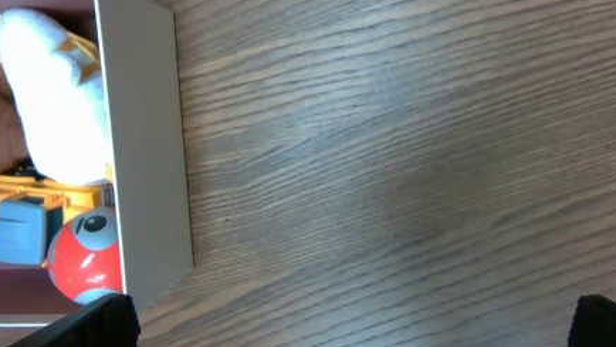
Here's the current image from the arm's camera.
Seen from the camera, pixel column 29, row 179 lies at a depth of 0.33 m.
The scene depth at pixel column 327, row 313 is 0.35 m.
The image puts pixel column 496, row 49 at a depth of 0.30 m.
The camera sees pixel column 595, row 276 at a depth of 0.31 m.
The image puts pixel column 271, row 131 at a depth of 0.34 m.
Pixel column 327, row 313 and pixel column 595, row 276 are 0.19 m apart.
